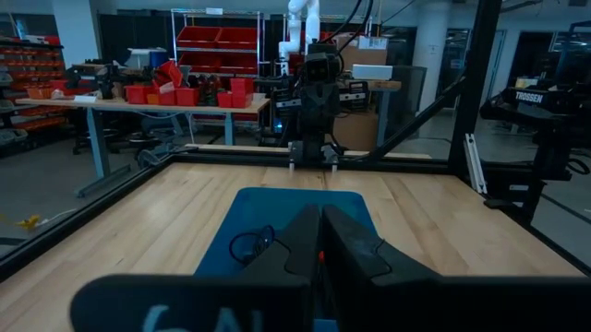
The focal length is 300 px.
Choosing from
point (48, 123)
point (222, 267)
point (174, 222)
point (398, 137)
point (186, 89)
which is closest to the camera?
point (222, 267)

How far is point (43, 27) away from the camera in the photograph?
4.199 meters

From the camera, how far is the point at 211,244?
331mm

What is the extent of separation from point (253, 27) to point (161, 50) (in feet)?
4.032

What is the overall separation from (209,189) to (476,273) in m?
0.484

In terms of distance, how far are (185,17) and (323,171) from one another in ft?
14.259

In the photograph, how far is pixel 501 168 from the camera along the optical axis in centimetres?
76.5

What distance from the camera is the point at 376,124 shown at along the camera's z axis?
2503 millimetres

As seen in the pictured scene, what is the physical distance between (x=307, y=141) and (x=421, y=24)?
4569 millimetres

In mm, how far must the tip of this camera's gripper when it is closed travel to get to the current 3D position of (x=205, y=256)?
241

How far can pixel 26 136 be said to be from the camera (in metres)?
3.601

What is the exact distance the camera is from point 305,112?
57.6 cm

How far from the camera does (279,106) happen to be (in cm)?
58.6

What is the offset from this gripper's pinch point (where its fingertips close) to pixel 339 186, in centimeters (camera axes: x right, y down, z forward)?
(8.1, 2.0, 55.0)

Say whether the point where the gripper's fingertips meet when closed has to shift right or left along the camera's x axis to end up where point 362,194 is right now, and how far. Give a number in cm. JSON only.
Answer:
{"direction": "right", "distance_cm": 12.5}

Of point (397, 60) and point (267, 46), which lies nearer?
point (267, 46)

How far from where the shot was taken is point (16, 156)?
11.157 feet

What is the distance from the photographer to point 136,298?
34 mm

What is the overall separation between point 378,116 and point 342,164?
1.872 m

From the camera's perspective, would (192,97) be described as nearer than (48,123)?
Yes

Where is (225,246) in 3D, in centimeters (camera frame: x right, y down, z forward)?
(-8.9, 9.6, 36.9)

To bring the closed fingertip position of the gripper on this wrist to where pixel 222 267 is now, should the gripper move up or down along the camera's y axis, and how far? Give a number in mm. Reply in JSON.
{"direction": "down", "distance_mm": 98}

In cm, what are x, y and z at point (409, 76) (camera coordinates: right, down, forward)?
(108.4, -90.3, 289.0)

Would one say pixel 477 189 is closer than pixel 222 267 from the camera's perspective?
No

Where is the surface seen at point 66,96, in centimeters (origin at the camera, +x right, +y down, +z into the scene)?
(-186.9, -58.9, 239.5)

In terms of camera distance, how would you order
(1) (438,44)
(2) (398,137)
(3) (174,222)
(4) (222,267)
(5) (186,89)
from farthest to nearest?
1. (1) (438,44)
2. (5) (186,89)
3. (2) (398,137)
4. (3) (174,222)
5. (4) (222,267)

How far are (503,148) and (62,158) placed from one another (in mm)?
5662
